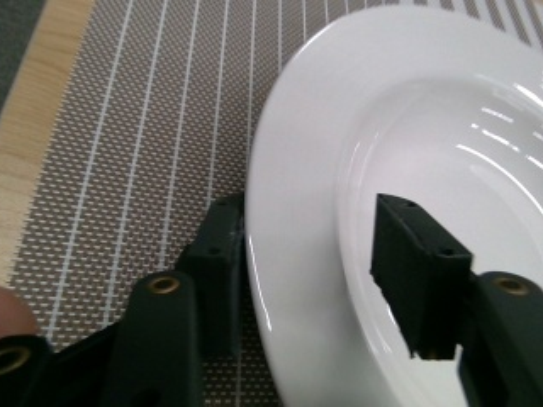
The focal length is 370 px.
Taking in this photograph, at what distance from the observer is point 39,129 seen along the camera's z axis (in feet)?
0.38

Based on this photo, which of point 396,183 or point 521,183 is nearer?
point 396,183

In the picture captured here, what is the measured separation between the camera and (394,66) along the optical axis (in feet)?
0.41

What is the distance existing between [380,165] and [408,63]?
1.48 inches

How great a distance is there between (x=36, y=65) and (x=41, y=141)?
0.03 metres

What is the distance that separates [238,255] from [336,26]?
0.261 ft

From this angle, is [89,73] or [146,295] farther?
[89,73]

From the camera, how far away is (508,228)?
0.540ft

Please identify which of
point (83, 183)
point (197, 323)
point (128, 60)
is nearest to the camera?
point (197, 323)

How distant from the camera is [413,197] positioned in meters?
0.14

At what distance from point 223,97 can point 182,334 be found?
107 millimetres

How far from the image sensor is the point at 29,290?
98 millimetres

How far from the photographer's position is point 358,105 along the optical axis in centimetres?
10.9

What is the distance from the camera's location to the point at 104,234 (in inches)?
4.31

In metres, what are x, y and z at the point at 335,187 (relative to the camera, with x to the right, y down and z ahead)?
(0.017, -0.004, 0.096)

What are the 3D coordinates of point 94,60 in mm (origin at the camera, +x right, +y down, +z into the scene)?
(-63, -51, 132)

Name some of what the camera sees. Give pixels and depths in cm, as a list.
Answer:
- woven matt placemat [133,128]: 12.6 cm
- glossy white ceramic plate [447,160]: 16.1 cm

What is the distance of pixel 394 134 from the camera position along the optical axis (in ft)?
0.47
